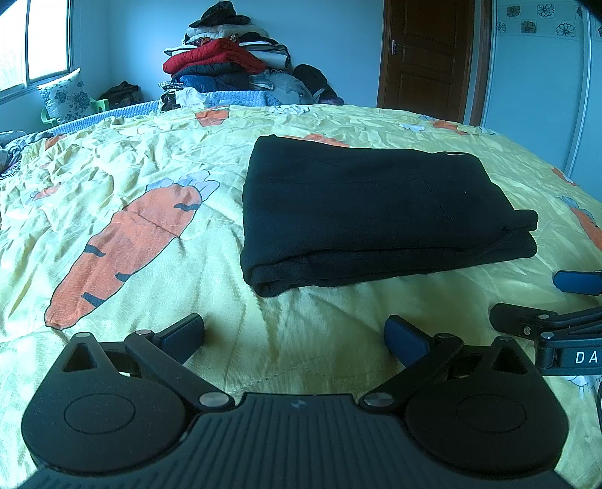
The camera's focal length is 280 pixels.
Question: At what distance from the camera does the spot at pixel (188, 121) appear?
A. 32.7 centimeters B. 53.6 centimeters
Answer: B

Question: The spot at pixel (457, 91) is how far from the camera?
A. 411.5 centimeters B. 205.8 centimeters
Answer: B

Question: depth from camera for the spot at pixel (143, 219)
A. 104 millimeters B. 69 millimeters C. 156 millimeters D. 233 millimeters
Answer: D

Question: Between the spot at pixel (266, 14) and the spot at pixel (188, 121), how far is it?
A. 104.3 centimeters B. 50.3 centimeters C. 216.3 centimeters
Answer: C

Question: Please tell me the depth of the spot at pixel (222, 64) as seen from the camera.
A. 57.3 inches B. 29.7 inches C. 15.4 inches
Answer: A

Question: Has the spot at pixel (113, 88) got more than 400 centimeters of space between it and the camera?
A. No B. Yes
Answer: A

